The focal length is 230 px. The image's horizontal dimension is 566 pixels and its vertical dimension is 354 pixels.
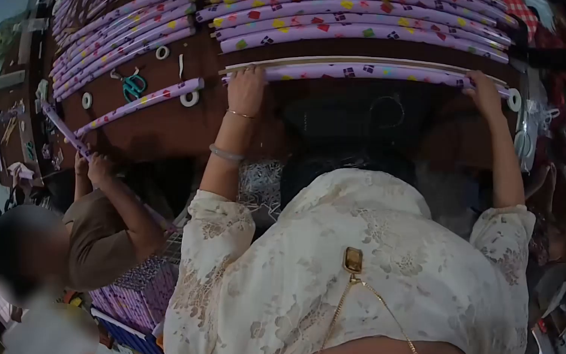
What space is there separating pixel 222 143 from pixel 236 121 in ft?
0.153

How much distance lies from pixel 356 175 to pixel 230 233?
0.656 feet

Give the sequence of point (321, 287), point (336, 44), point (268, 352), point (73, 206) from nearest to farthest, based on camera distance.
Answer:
point (268, 352)
point (321, 287)
point (336, 44)
point (73, 206)

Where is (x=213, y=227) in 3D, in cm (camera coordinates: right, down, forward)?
(-10.1, 7.2, 31.7)

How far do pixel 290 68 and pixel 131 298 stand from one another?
1.379 m

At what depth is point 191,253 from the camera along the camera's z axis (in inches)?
10.79

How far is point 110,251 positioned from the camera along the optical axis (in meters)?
0.484

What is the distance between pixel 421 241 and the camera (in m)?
0.194

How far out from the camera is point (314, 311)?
15.9 centimetres

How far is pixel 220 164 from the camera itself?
387mm

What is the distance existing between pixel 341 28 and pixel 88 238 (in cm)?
81.7

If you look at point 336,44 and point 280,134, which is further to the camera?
point 280,134

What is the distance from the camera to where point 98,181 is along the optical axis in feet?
1.702

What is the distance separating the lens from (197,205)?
1.199 feet

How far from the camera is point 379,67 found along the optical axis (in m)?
0.403

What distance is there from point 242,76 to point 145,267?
129.1 cm

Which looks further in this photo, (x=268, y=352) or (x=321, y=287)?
(x=321, y=287)

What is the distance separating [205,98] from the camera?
51.1 centimetres

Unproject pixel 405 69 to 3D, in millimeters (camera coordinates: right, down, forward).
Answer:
(253, -227, 393)

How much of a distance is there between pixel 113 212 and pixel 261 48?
59.4cm

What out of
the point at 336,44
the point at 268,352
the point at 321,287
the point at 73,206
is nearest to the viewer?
the point at 268,352

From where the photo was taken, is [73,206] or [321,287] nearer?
[321,287]

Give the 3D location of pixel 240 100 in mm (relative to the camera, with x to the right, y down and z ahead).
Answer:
(-77, -141, 402)
